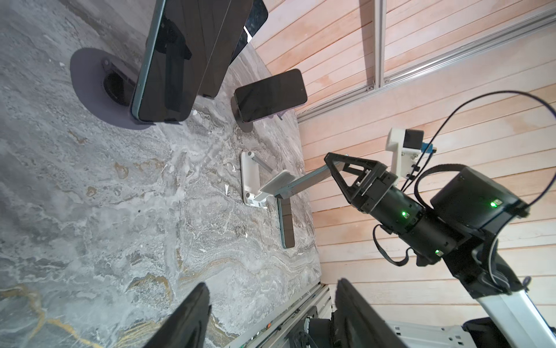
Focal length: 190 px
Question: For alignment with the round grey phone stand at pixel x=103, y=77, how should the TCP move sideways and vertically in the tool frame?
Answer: left: 18.0 centimeters, then up: 8.6 centimeters

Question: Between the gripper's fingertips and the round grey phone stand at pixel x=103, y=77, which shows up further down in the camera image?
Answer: the gripper's fingertips

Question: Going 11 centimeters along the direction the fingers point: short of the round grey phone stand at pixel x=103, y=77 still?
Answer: yes

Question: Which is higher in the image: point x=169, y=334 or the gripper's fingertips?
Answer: the gripper's fingertips

